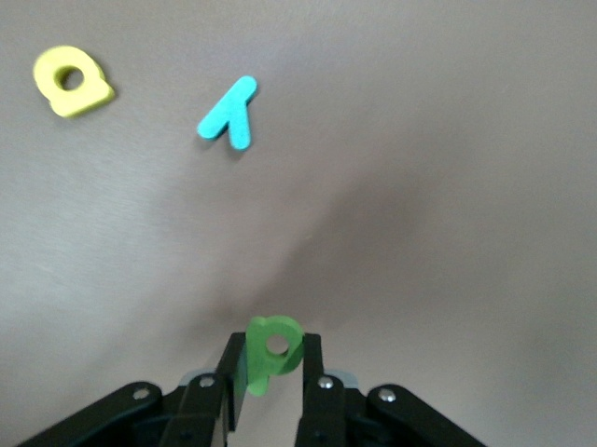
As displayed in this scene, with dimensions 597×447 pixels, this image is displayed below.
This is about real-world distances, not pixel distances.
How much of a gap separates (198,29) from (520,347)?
0.822ft

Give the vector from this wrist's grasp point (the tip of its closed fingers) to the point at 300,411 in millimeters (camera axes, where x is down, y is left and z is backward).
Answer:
(41, -11, -30)

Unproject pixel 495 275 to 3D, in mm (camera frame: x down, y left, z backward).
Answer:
(29, -113, -208)

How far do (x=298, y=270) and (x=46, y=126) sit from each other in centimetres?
13.3

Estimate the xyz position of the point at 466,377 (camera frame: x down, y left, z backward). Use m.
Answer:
(0.091, -0.098, -0.212)

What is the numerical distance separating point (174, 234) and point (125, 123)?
0.055 meters

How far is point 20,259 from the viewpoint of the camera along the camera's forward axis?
0.161 m

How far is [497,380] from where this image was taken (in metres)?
0.216

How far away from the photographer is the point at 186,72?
16.6cm

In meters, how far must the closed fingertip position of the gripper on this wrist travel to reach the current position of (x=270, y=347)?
0.006

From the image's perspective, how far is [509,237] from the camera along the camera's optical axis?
20.8 cm

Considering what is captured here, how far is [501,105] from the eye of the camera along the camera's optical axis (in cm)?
19.8

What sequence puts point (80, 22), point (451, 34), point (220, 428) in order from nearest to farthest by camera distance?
1. point (220, 428)
2. point (80, 22)
3. point (451, 34)

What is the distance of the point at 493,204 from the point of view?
20.3 centimetres

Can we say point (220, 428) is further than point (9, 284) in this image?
No

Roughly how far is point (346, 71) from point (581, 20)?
14.2 cm

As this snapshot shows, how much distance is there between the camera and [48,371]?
168mm

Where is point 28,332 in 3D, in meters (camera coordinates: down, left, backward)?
(0.050, 0.125, -0.164)

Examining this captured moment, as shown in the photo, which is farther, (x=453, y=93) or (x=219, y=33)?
(x=453, y=93)

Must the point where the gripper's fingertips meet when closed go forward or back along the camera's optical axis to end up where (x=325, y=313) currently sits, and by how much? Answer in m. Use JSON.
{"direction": "forward", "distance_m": 0.027}

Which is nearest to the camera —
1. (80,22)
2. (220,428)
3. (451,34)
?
(220,428)

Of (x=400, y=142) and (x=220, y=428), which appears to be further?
(x=400, y=142)

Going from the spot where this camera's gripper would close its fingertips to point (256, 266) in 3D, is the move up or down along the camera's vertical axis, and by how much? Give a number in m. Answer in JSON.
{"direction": "up", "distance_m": 0.039}

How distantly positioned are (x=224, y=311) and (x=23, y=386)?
97 mm

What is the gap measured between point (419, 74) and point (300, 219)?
3.85 inches

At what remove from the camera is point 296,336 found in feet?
0.490

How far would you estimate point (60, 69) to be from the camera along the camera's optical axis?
0.491 feet
